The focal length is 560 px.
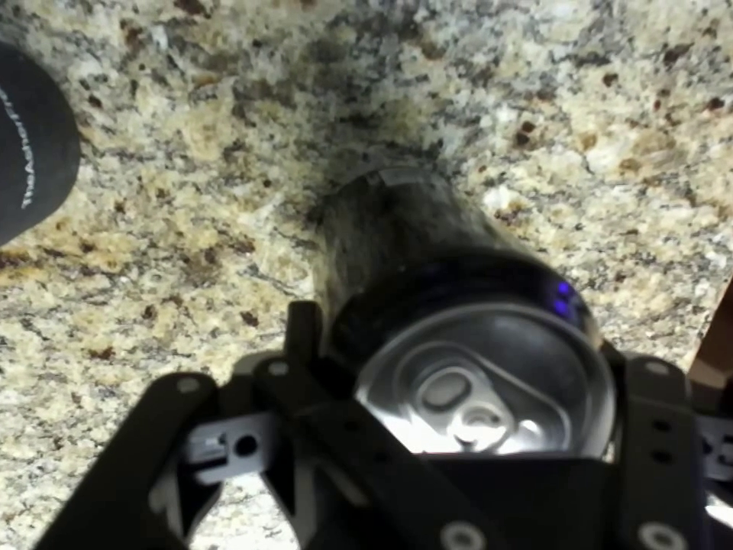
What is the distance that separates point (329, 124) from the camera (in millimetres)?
208

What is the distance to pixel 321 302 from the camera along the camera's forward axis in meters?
0.16

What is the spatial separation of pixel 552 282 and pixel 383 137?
0.360 ft

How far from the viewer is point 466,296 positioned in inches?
4.47

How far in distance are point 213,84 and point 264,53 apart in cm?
2.2

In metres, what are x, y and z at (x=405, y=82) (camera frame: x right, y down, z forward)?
(0.014, -0.070, 0.206)

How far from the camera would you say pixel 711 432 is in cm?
11.8

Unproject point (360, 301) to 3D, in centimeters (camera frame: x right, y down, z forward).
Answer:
(-0.2, 0.6, 12.3)

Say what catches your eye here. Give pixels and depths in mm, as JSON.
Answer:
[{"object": "can", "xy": [469, 325], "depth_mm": 113}]

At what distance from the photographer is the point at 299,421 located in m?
0.10

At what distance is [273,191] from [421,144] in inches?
2.32

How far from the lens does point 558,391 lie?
0.12m

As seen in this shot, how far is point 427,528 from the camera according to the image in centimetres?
7.2

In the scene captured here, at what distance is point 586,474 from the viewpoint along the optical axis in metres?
0.10

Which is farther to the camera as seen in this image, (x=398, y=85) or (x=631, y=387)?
(x=398, y=85)

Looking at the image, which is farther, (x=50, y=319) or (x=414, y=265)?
(x=50, y=319)

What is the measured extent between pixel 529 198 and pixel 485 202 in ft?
0.06
